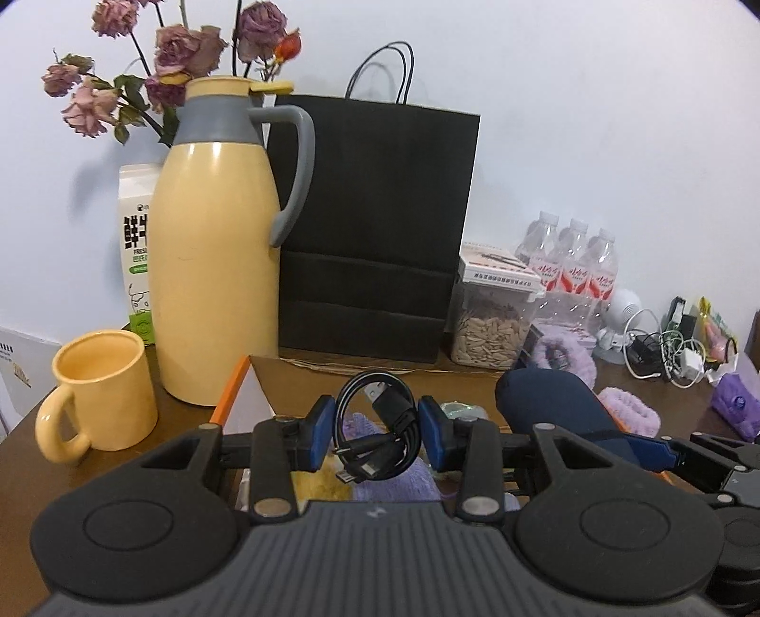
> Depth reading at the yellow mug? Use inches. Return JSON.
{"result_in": 8.5}
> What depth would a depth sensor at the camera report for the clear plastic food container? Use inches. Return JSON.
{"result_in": 16.7}
